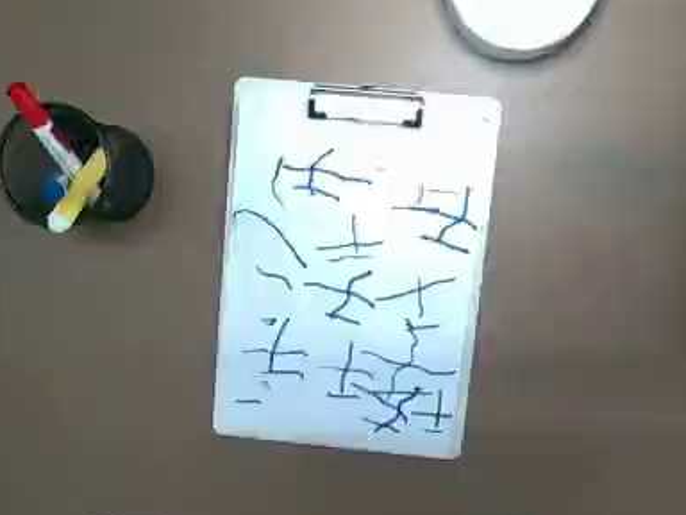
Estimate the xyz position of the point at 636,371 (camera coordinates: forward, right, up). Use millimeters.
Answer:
(577, 251, -97)

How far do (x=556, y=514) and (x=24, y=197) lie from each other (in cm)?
51.0

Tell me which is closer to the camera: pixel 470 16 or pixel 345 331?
pixel 470 16

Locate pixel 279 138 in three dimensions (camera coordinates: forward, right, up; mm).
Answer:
(592, -53, 98)

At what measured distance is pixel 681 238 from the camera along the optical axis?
0.569 metres

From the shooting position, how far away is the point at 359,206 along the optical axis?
1.934 ft

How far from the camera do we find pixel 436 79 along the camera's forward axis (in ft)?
1.906

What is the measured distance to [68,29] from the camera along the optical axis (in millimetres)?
607

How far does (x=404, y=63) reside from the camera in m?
0.583

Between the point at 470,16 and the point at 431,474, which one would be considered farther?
the point at 431,474

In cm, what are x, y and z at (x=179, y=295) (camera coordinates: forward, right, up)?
(61.1, -14.3, -3.5)

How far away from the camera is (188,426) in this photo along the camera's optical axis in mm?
616

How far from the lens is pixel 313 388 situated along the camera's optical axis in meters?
0.601

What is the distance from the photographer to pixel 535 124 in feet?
1.888

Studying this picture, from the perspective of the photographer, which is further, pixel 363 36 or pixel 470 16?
pixel 363 36

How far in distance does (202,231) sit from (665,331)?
404 millimetres

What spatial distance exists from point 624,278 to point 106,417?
472mm

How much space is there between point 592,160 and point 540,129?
1.95 inches

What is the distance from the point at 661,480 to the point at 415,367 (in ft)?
0.780

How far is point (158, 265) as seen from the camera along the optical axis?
611 millimetres

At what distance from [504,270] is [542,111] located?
0.438 feet
